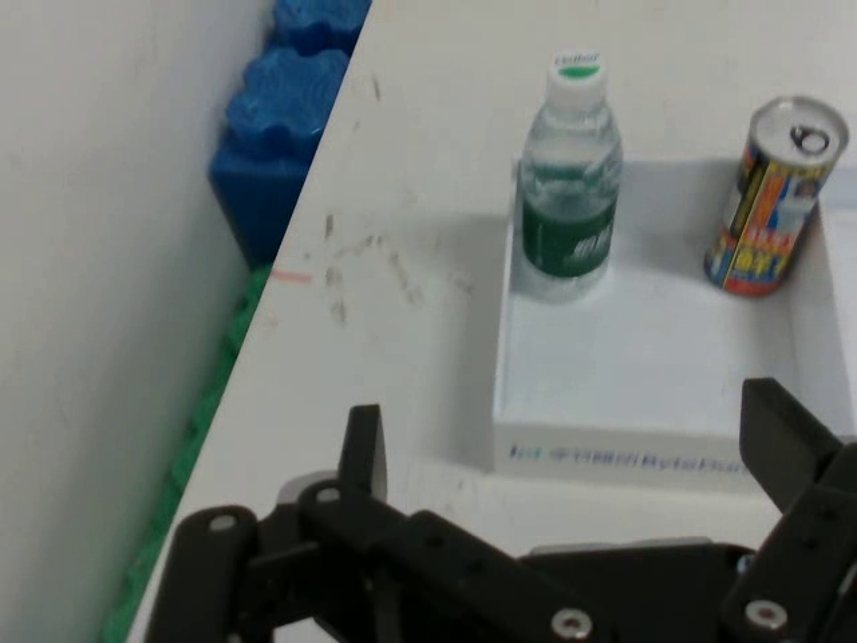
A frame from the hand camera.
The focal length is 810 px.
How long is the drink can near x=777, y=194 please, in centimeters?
14 centimeters
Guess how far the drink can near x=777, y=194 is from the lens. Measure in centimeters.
47 centimeters
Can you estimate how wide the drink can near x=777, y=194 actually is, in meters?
0.05 meters
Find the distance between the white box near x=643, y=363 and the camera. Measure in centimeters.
54 centimeters
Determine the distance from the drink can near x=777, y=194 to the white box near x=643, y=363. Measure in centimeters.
13 centimeters
